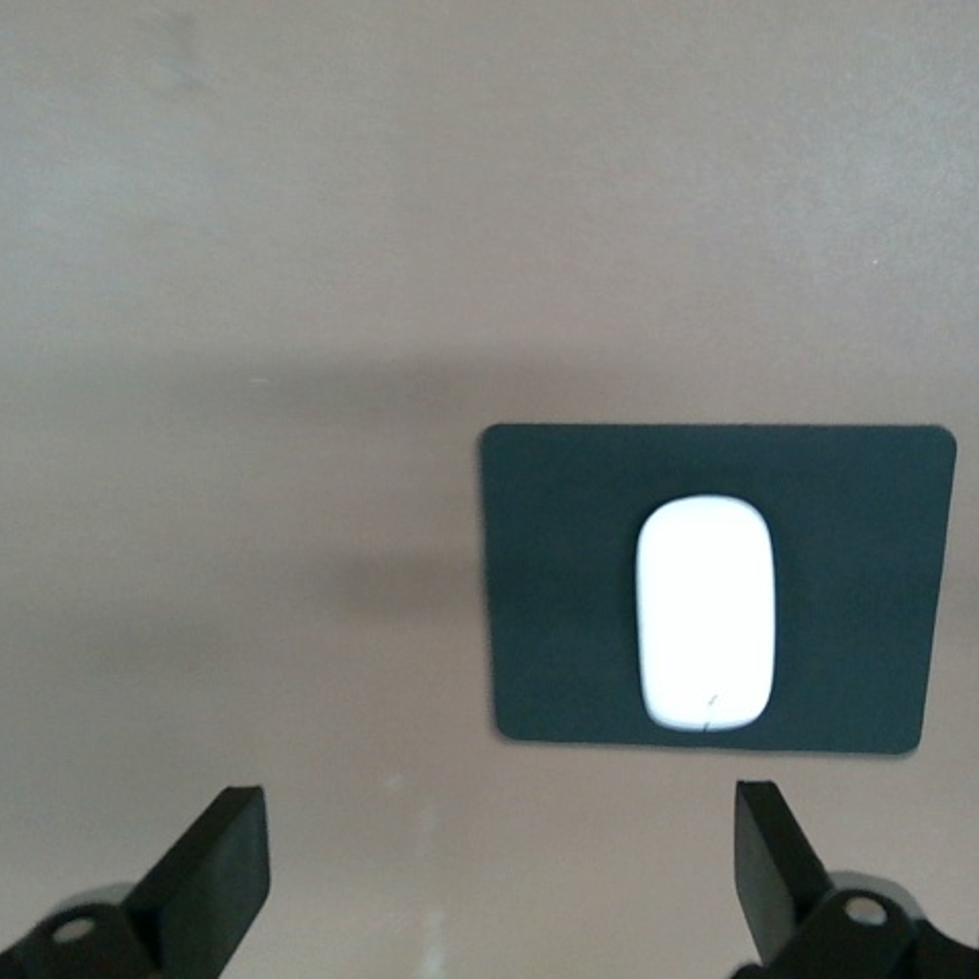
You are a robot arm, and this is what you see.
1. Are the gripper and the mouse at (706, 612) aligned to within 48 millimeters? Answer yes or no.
no
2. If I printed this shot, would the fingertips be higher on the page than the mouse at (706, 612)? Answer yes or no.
no
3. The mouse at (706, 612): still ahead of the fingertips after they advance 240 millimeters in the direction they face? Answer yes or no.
no
